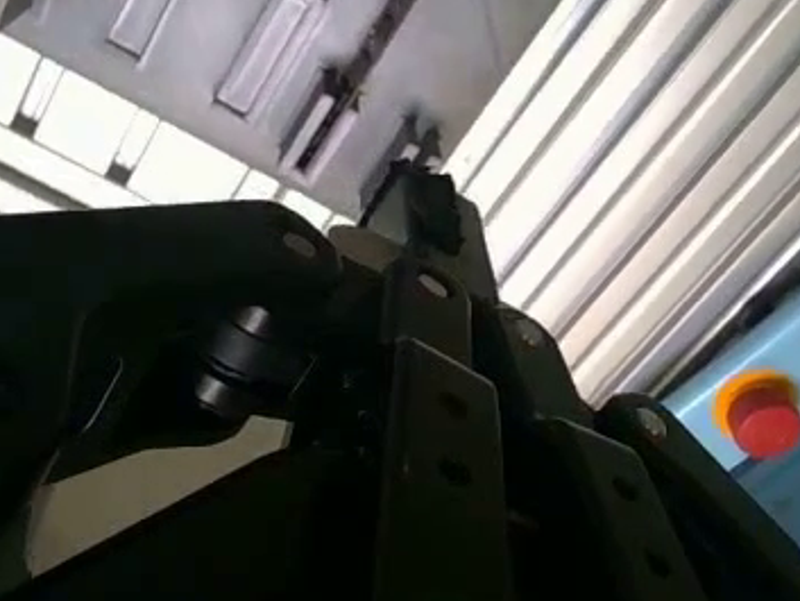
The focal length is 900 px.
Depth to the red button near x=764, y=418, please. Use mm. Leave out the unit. 368
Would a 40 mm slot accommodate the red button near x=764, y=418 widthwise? Yep
